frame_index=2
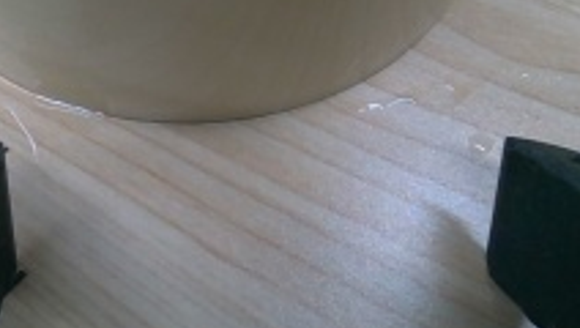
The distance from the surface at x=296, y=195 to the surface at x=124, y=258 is 1.3 in.
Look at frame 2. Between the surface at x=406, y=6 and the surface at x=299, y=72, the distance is 0.9 in.
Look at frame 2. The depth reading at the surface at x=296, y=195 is 4.3 in.
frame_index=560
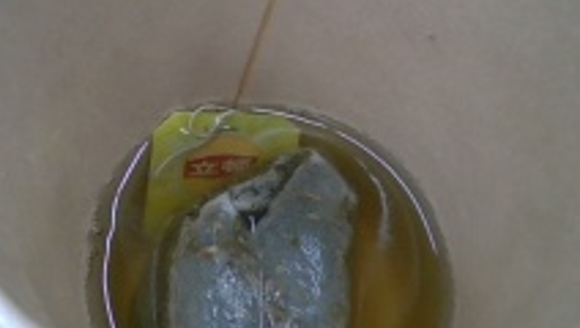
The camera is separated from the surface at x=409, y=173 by 5.3 in.
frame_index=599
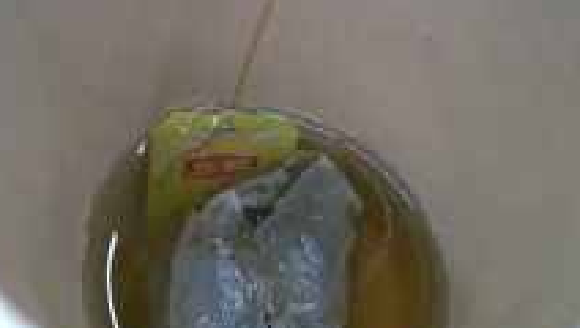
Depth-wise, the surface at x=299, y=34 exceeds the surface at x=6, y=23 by 2.1 in.
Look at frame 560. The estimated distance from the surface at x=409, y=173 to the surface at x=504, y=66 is 1.6 in.
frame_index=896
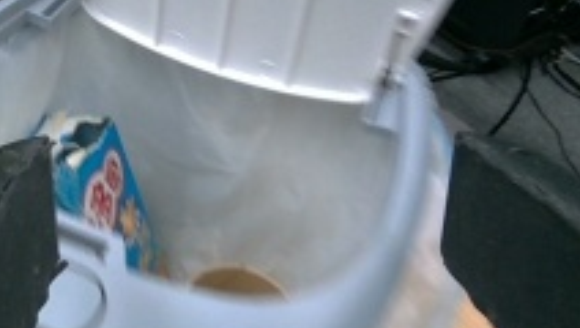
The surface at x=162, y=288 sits 6.3 in from the camera.
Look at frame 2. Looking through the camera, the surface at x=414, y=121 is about 4.7 in away.
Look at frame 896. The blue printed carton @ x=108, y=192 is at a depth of 11.1 in.
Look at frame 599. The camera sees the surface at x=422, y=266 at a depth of 4.6 in.
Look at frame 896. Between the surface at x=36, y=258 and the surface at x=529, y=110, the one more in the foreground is the surface at x=36, y=258.
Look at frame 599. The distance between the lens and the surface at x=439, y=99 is 4.6 in.
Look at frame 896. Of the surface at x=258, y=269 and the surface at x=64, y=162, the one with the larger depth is the surface at x=258, y=269.
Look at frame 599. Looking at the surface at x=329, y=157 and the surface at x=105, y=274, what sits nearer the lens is the surface at x=105, y=274.
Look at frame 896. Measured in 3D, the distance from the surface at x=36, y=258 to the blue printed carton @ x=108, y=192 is 8.1 in.
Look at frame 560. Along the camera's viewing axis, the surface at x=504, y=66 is 3.9 in out.
